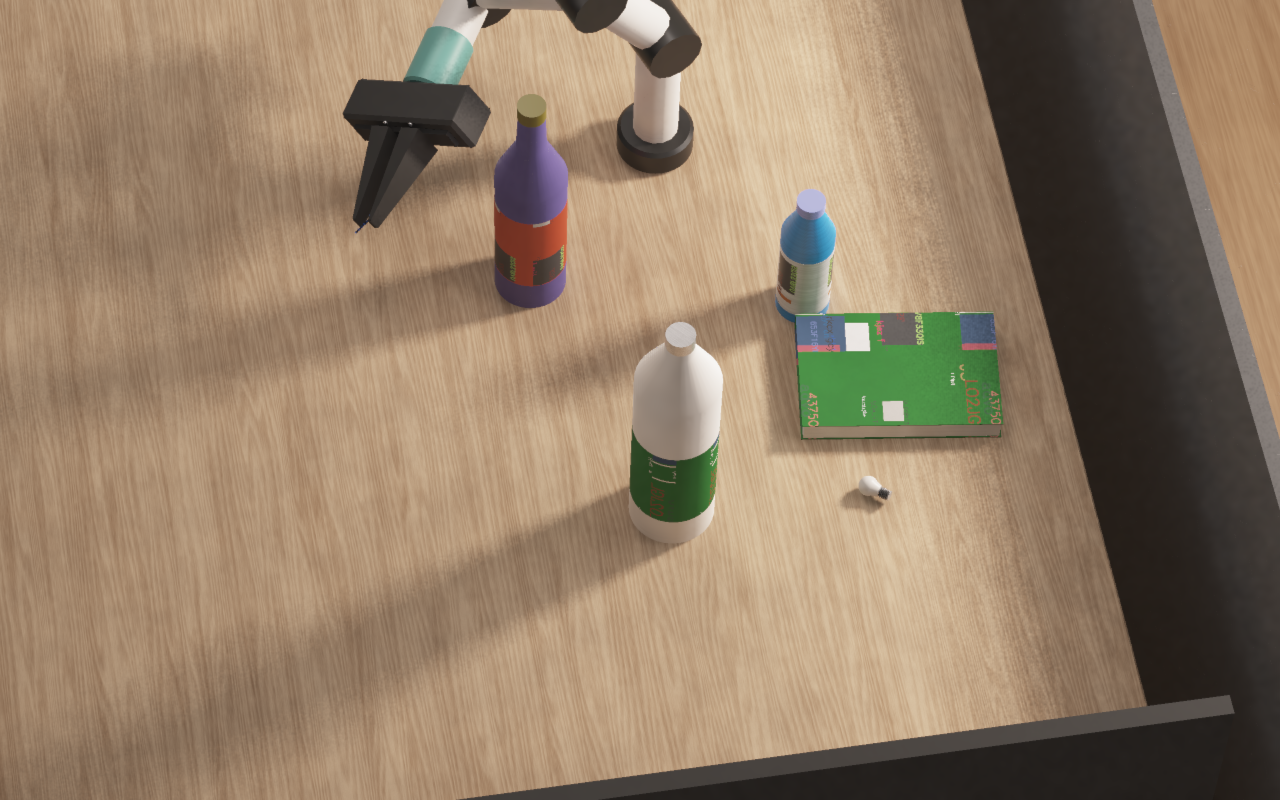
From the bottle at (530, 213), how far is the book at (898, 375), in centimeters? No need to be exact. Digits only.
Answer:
42
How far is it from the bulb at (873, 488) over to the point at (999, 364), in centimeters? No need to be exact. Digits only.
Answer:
22
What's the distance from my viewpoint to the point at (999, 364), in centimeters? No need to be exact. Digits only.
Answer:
496
